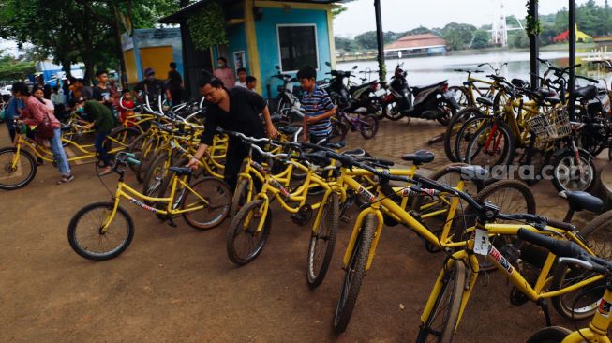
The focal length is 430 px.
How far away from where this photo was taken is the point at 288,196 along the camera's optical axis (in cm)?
418

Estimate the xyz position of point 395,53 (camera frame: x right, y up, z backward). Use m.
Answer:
(2.30, 3.00, -11.10)

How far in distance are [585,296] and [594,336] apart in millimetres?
1468

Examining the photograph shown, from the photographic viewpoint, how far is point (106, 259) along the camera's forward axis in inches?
175

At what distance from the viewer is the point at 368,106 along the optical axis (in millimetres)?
9758

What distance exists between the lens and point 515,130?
5074mm

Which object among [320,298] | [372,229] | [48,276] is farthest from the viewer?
[48,276]

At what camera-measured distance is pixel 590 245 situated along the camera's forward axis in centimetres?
278

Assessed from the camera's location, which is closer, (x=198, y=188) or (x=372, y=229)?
(x=372, y=229)

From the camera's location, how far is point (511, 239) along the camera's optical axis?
10.6 ft

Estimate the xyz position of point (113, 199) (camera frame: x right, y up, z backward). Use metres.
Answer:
(-1.93, -0.28, -4.36)

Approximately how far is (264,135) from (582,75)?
14.3ft

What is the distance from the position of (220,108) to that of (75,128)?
5.78 metres

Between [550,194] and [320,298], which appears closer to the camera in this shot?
[320,298]

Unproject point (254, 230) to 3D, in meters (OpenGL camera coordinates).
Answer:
(-0.48, -0.54, -4.04)

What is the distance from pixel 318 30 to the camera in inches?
485

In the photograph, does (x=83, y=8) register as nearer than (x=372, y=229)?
No

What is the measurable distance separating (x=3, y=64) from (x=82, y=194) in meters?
47.5

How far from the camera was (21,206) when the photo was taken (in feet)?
21.6

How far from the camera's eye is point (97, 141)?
25.5 ft

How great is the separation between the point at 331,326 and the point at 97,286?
2.22 metres

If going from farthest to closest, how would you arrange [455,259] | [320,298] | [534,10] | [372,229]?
[534,10] > [320,298] > [372,229] > [455,259]

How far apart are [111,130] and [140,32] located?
32.4 ft
